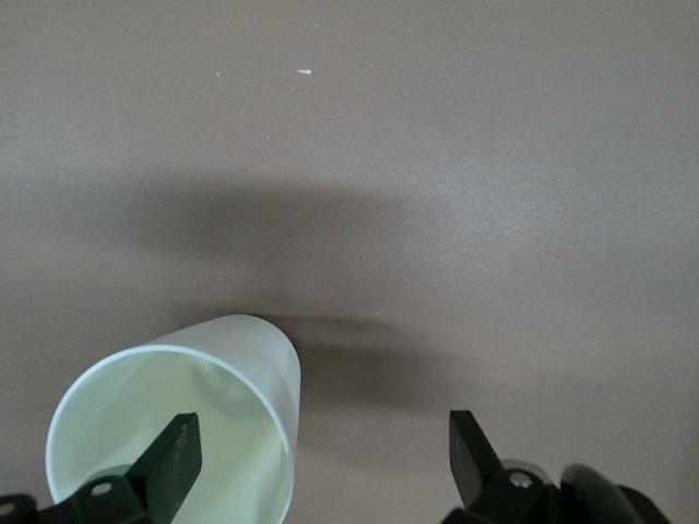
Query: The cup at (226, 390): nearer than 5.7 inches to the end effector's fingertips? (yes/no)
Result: yes
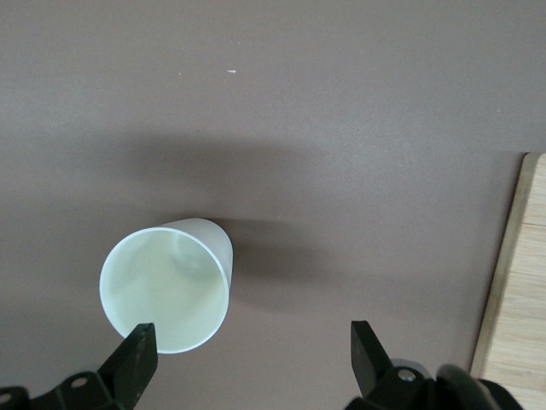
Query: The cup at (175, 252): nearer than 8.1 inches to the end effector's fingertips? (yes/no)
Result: yes
